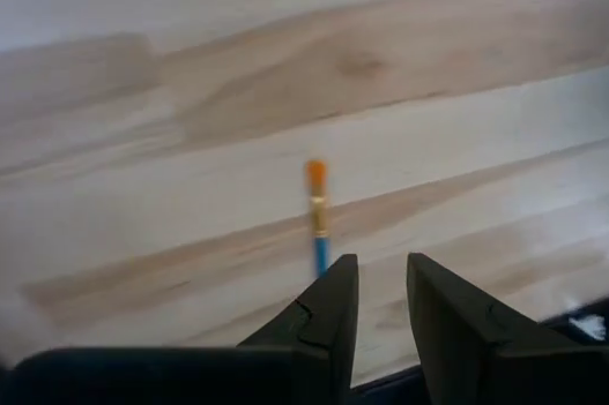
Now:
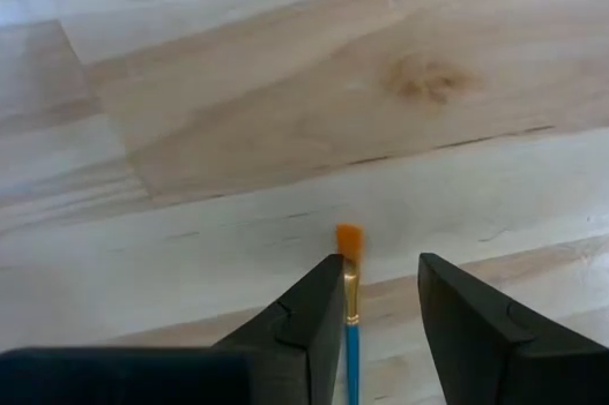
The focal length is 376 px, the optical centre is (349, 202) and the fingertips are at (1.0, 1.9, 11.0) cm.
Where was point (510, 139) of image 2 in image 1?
[417, 101]
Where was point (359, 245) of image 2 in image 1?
[324, 177]
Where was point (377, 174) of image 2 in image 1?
[336, 126]
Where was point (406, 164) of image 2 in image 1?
[354, 119]
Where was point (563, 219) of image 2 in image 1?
[458, 158]
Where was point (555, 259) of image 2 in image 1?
[457, 187]
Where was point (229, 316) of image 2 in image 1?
[238, 234]
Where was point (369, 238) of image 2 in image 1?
[331, 171]
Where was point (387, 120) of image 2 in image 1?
[339, 89]
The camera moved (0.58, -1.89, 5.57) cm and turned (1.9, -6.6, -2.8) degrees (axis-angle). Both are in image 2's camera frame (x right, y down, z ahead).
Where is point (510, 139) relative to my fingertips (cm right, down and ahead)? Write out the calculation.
In image 1: (417, 101)
Lens distortion: small
With the camera's turn undone = (417, 101) rotated by (-1.9, 6.6, 2.8) degrees = (467, 116)
Disparity in x = 467 - 510 = -43 px
Pixels from centre = 467 - 349 = 118 px
Depth = (focal length * move right - pixels from centre * move ahead) / disparity = (376 * 0.58 - 118 * 5.57) / (-43) = (218.08 - 657.26) / (-43) = -439.18 / (-43) = 10.2 cm
Right of the camera = (x - centre x) * depth / focal length = (510 - 349) * 10.2 / 376 = 4.4 cm
Down from the camera = (y - centre y) * depth / focal length = (139 - 202) * 10.2 / 376 = -1.7 cm
Offset = (right, down, depth) - fingertips = (4.4, -1.7, 10.2) - (1.0, 1.9, 11.0) = (3.4, -3.6, -0.8) cm
Between the fingers? no
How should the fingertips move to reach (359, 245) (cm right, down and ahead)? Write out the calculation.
In image 1: (324, 177)
Lens distortion: small
With the camera's turn undone = (324, 177) rotated by (-1.9, 6.6, 2.8) degrees = (368, 189)
Disparity in y = 189 - 245 = -56 px
Pixels from centre = 189 - 202 = -13 px
Depth = (focal length * move down - pixels from centre * move ahead) / disparity = (376 * (-1.89) - (-13) * 5.57) / (-56) = (-710.64 - (-72.41)) / (-56) = -638.23 / (-56) = 11.4 cm
Right of the camera = (x - centre x) * depth / focal length = (359 - 349) * 11.4 / 376 = 0.3 cm
Down from the camera = (y - centre y) * depth / focal length = (245 - 202) * 11.4 / 376 = 1.3 cm
Offset = (right, down, depth) - fingertips = (0.3, 1.3, 11.4) - (1.0, 1.9, 11.0) = (-0.7, -0.6, 0.4) cm
Between the fingers? maybe
